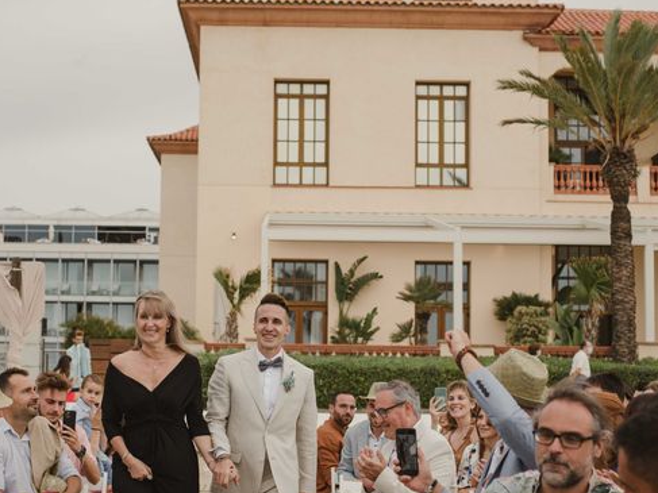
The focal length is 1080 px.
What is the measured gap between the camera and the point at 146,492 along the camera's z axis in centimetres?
615

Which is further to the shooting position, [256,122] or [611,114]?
[256,122]

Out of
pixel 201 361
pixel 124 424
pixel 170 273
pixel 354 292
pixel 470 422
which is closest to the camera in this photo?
pixel 124 424

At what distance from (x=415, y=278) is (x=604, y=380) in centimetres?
2188

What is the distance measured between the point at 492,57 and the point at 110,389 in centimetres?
2543

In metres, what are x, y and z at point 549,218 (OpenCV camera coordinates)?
(5.79, -0.75, 28.53)

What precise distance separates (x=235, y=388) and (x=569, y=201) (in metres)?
24.4

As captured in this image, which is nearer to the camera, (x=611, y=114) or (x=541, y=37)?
(x=611, y=114)

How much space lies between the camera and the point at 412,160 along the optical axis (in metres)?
29.9

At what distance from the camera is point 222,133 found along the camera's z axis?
29669mm

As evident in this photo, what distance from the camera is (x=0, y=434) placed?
7060 mm

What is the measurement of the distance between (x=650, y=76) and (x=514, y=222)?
18.6 feet

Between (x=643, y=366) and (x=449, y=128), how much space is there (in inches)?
356

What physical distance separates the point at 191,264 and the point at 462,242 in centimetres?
1006

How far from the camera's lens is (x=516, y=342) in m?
27.6

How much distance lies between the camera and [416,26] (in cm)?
3023

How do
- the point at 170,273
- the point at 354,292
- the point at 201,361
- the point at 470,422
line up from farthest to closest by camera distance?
1. the point at 170,273
2. the point at 354,292
3. the point at 201,361
4. the point at 470,422

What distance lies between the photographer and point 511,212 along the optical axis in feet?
97.9

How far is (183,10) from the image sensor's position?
29.6m

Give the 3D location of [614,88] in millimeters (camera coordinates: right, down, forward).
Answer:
(6327, -3511, 24119)

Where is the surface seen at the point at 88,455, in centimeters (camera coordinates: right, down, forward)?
(-179, 156, 798)

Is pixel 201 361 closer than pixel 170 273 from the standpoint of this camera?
Yes

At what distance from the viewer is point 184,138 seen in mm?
34429
